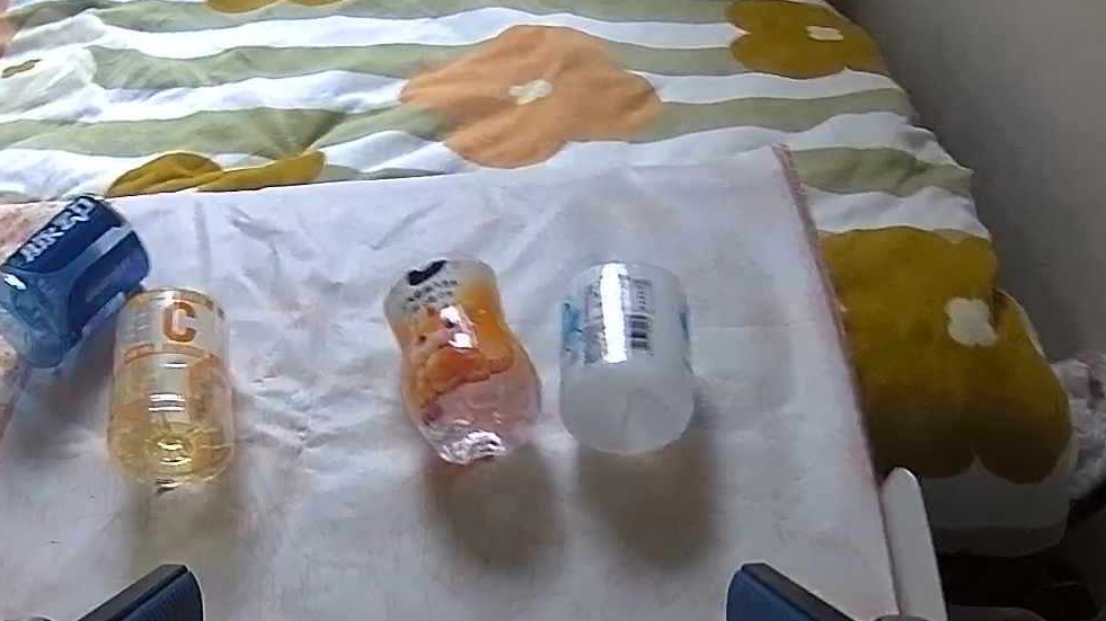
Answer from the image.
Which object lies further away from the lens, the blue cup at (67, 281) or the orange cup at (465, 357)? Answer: The blue cup
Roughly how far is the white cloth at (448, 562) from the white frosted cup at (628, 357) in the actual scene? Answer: ~4.6 in
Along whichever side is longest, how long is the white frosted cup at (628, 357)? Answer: ~3.5 in
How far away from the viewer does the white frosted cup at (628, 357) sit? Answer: ~13.9 in
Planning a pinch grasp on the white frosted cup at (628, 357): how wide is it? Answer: ~2.3 in
